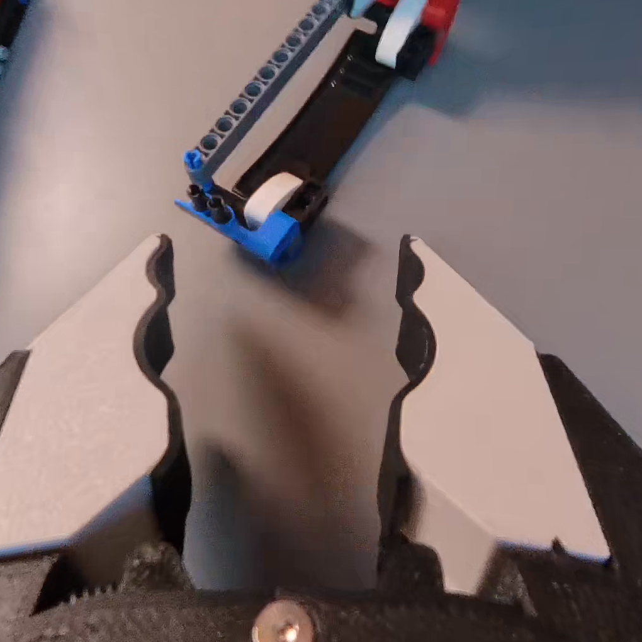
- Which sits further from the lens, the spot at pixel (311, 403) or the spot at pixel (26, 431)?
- the spot at pixel (311, 403)
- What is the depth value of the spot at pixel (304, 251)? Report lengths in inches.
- about 6.8 in
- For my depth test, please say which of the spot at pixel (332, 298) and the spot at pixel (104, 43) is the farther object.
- the spot at pixel (104, 43)
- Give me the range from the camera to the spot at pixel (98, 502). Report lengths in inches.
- about 2.6 in
